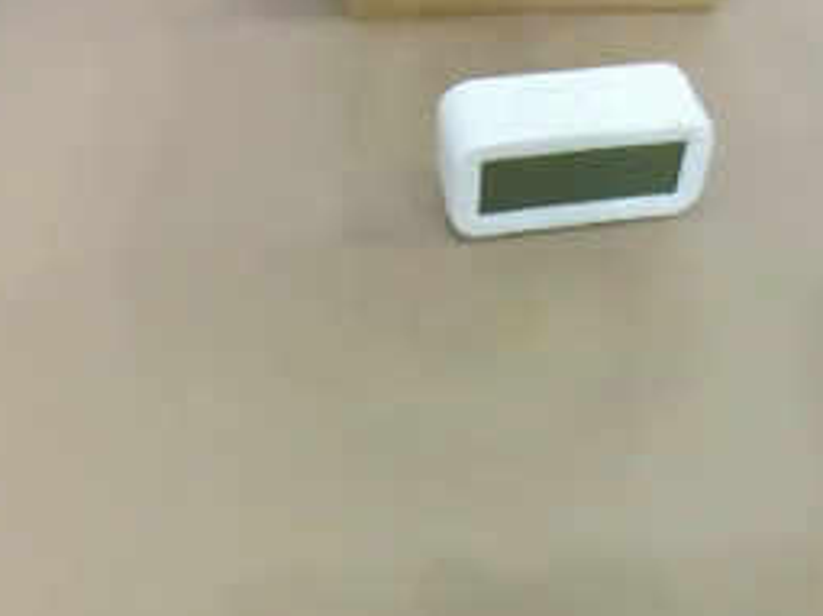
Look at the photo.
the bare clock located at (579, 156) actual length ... 14 centimeters
